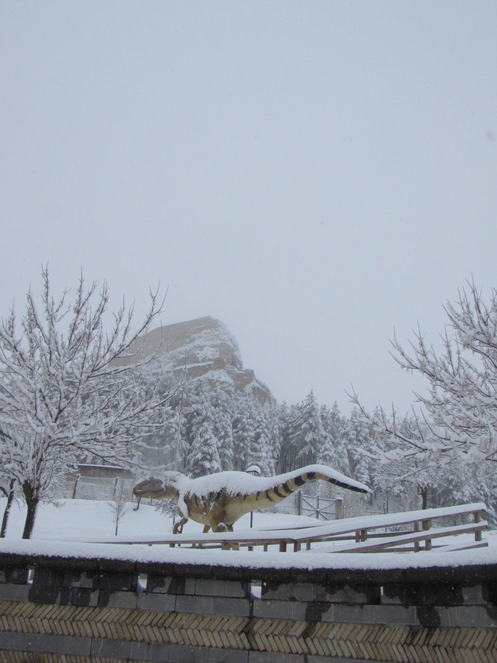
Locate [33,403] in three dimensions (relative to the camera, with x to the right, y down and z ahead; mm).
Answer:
(-4026, 1346, 9617)

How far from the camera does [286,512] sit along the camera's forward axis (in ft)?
120

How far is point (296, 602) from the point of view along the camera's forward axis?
4312 millimetres

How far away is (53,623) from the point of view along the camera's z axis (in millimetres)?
4695

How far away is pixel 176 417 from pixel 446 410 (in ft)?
19.1

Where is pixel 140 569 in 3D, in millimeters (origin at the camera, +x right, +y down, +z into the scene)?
(-961, 2130, 4586)

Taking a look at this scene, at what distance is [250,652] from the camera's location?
13.9 feet

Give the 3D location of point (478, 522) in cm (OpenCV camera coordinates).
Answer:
(453, 376, 1009)

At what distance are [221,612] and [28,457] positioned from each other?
20.7ft

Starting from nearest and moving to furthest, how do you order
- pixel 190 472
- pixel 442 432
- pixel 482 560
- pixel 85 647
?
pixel 482 560 → pixel 85 647 → pixel 442 432 → pixel 190 472

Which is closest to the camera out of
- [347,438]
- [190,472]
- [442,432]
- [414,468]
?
[442,432]

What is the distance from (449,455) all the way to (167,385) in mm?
43352

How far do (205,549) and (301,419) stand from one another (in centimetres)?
5044

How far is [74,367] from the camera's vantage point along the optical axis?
33.7 ft

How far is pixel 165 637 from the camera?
14.5 feet

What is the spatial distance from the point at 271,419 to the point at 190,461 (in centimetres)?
2008

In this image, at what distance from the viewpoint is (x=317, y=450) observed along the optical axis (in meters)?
57.3

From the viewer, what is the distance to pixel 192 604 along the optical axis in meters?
4.48

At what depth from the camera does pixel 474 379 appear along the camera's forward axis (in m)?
8.98

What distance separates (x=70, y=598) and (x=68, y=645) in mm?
380

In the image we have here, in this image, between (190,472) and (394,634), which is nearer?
(394,634)

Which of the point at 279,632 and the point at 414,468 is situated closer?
the point at 279,632

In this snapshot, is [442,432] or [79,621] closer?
[79,621]
